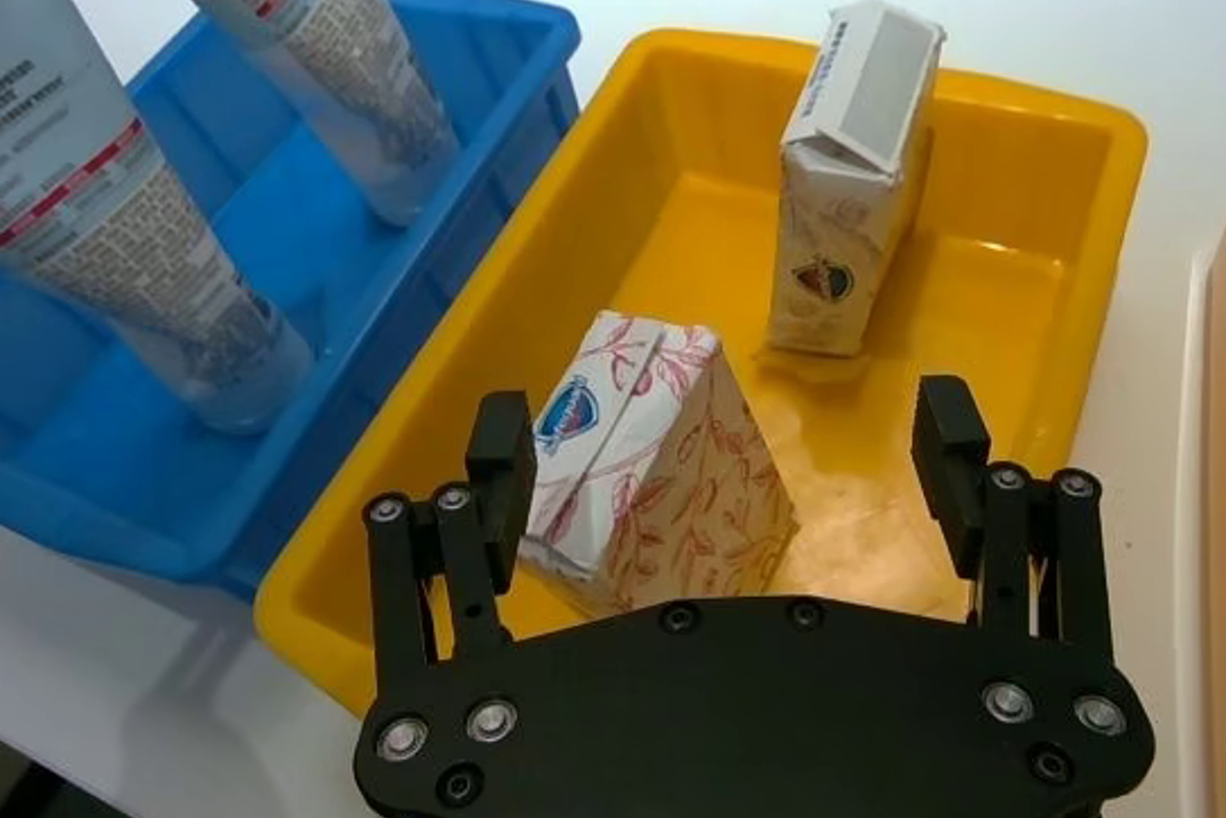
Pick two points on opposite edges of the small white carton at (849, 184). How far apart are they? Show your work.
Physical size ~ 11.9 cm
Edge pixels: (826, 354), (876, 0)
Apparent size = sqrt((876 - 826)**2 + (354 - 0)**2) = 358 px
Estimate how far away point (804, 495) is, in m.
0.295
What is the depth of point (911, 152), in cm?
24.8
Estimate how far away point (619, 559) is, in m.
0.190
